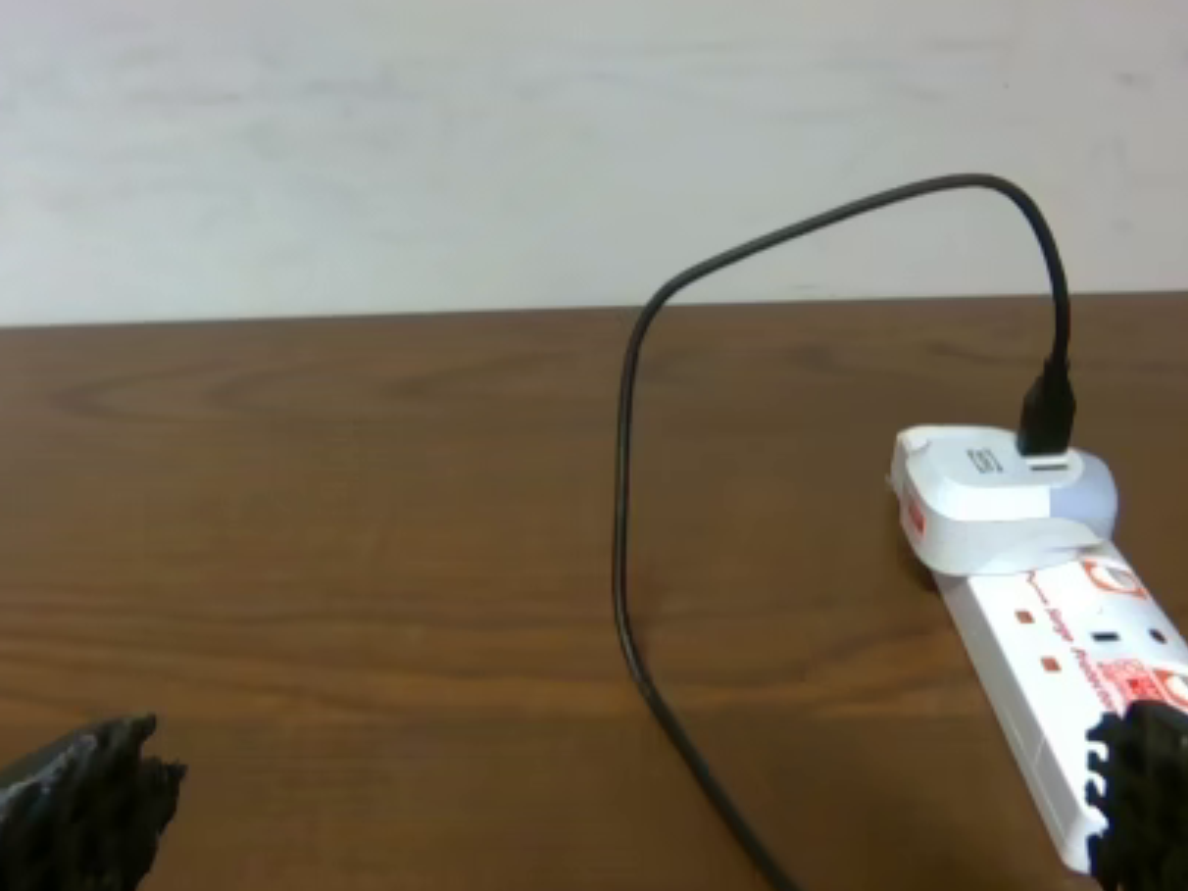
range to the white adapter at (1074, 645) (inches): 12
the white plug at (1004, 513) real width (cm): 7
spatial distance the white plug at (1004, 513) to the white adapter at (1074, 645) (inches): 2
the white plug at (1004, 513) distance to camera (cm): 32
